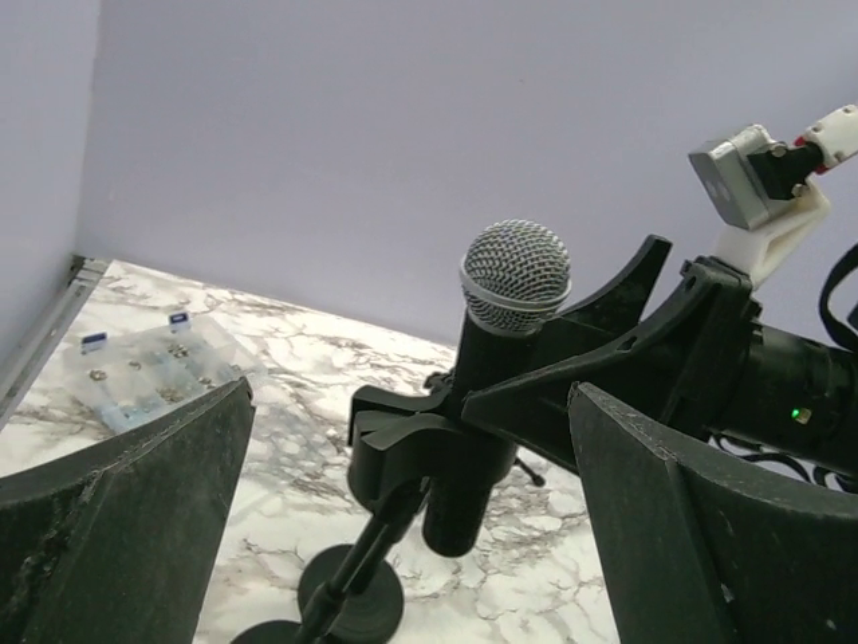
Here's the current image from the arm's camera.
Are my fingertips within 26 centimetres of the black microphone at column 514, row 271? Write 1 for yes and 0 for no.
1
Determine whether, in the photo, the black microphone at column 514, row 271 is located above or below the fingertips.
above
